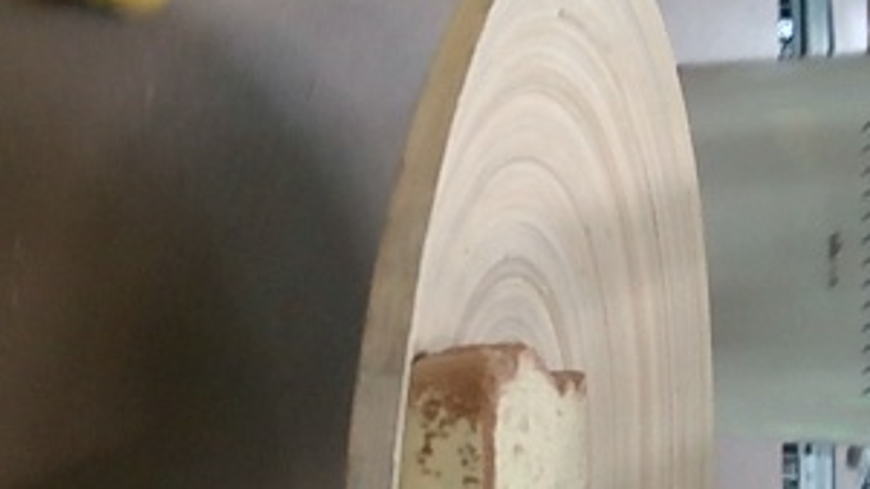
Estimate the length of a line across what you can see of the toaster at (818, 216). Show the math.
Real size ≈ 23.4 cm
Opposite edges: (807, 60), (834, 441)
Size in the image = √((834 - 807)² + (441 - 60)²) = 382 px
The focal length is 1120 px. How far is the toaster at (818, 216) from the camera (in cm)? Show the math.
Depth = focal length × real size / size in the image = 1120 × 23.4 / 382 = 68.6 cm
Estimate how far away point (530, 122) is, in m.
0.270
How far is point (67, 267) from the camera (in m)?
0.255
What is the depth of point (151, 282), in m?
0.281
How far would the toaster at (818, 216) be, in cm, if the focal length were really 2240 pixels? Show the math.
Depth = focal length × real size / size in the image = 2240 × 23.4 / 382 = 137.2 cm
